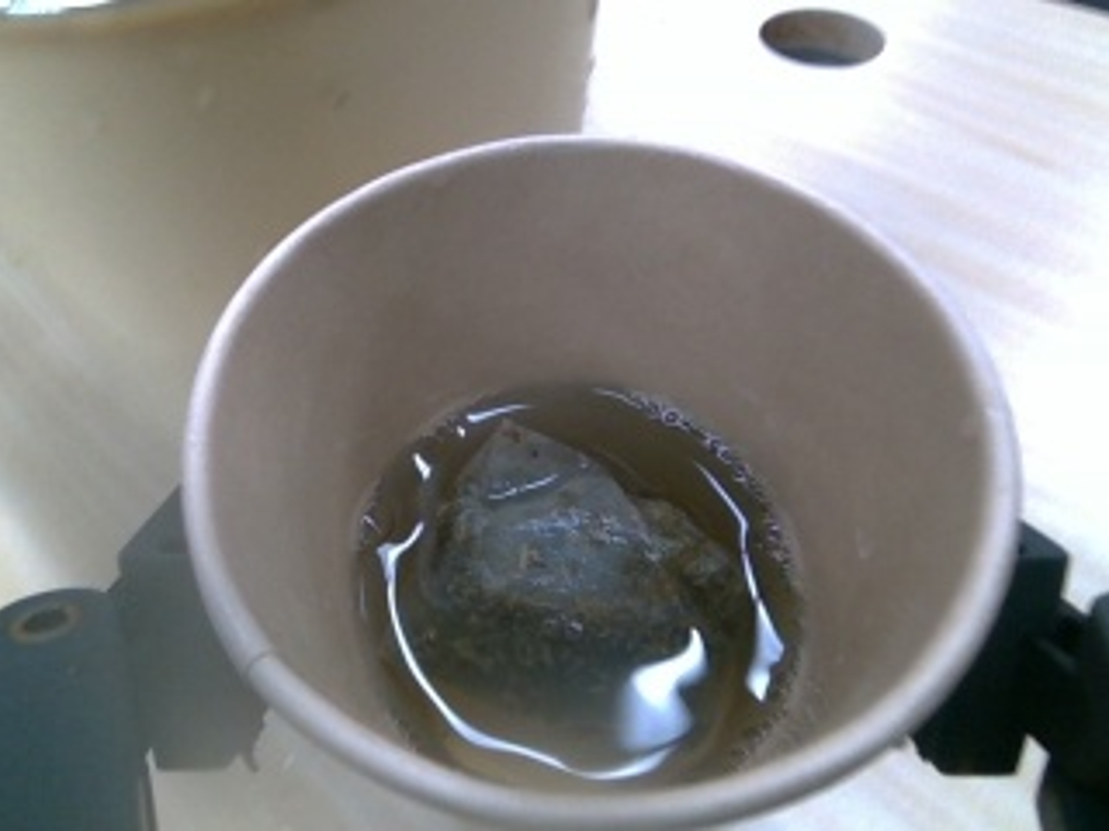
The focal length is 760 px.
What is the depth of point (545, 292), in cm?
11.1
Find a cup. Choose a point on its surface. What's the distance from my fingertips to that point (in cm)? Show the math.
Where the fingertips would meet: pixel (543, 458), depth ≈ 11.2 cm
Cup: pixel (542, 261), depth ≈ 10.5 cm
Forward = object depth − fingertip depth = 10.5 − 11.2 = -0.7 cm
Right of the fingertips ≈ -0.1 cm
Down from the fingertips ≈ -2.8 cm
Total distance = √(forward² + right² + down²) = √((-0.7)² + (-0.1)² + (-2.8)²) = 2.9 cm
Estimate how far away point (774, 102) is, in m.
0.29
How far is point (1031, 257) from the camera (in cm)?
22.8
